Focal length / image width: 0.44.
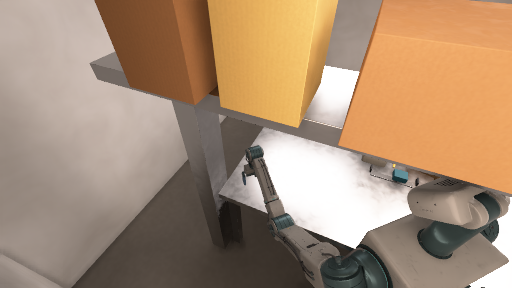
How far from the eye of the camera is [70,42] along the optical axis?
131.4 cm

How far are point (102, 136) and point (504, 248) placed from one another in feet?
8.26

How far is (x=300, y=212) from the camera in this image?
1.41m

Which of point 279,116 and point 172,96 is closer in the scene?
point 279,116

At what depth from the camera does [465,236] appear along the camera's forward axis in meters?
0.51

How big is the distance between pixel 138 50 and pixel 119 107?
137.5cm

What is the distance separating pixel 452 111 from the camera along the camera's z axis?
353 millimetres

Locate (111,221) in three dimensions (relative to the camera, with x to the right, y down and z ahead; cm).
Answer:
(-120.4, 64.6, 195.6)

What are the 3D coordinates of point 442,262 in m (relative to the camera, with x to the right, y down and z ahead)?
(0.458, 0.291, 0.577)

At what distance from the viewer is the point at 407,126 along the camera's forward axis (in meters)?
0.40

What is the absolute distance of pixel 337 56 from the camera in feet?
12.63

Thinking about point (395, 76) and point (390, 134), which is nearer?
point (395, 76)

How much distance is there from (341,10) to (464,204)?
3.70 meters

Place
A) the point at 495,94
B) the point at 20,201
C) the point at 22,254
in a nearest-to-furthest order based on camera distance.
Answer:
the point at 495,94, the point at 20,201, the point at 22,254

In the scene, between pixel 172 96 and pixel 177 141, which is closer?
pixel 172 96

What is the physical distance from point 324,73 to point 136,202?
209.5 centimetres

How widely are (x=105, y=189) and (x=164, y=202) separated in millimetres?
615

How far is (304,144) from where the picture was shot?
1836 millimetres

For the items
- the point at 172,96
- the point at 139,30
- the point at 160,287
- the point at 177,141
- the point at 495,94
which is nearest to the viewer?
the point at 495,94

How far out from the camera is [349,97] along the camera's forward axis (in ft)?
2.02

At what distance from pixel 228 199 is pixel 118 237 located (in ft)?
4.16

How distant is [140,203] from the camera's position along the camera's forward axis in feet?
7.28

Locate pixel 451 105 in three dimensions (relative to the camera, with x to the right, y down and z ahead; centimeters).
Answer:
(29.0, -5.7, 34.8)
